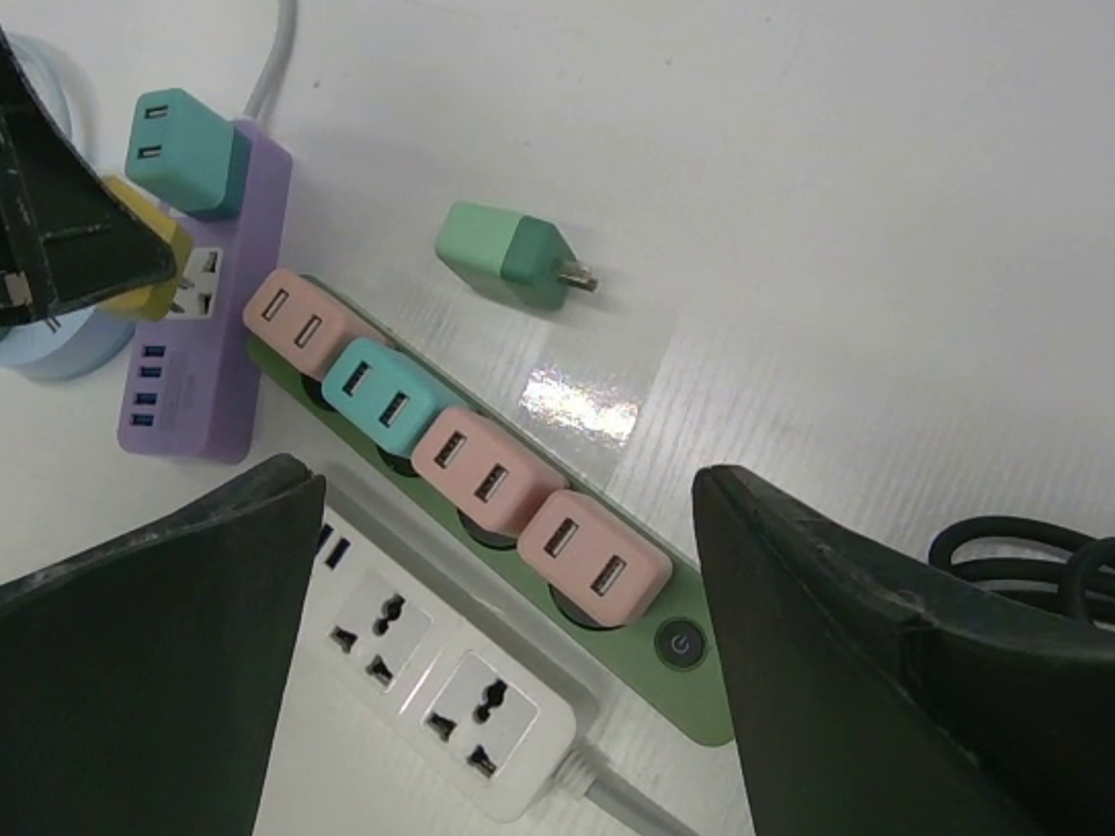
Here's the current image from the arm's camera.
Please estimate how far the round blue socket at 64,347 lies from the teal plug at 515,259. Measure in cm.

22.9 cm

how long is the teal plug at 515,259
Measure in cm.

6.5 cm

Say the depth of the yellow plug at 142,302. Measure in cm.

30.7 cm

Find the distance between the teal plug at 515,259 and the camera. Measure in cm.

30.6 cm

